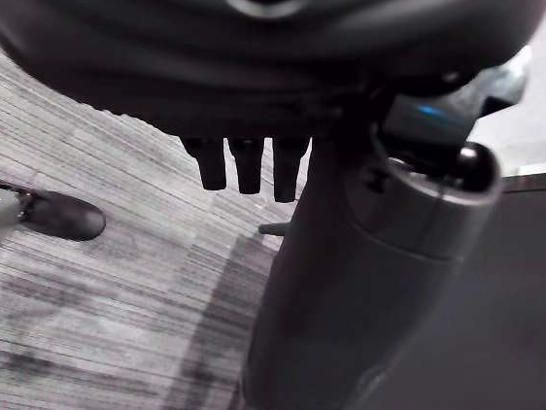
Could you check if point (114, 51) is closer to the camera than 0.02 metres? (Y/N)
N.

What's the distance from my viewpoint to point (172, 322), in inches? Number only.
23.9

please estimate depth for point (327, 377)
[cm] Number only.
7.8

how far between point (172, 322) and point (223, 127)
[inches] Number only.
24.7

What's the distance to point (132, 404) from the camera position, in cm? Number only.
57.4

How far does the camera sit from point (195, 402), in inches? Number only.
24.9

